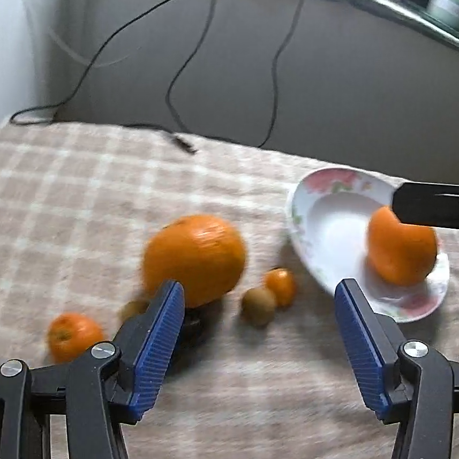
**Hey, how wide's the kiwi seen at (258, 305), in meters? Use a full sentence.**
The true width of the kiwi seen at (258, 305) is 0.026 m.

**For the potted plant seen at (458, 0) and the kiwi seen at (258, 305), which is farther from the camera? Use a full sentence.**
For the potted plant seen at (458, 0) versus the kiwi seen at (258, 305), the deeper object is the potted plant.

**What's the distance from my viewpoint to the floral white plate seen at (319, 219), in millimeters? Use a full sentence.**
Measured from the camera, the floral white plate seen at (319, 219) is 315 mm away.

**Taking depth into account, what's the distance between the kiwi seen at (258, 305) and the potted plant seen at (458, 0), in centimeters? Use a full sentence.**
The distance separating the kiwi seen at (258, 305) and the potted plant seen at (458, 0) is roughly 73.4 cm.

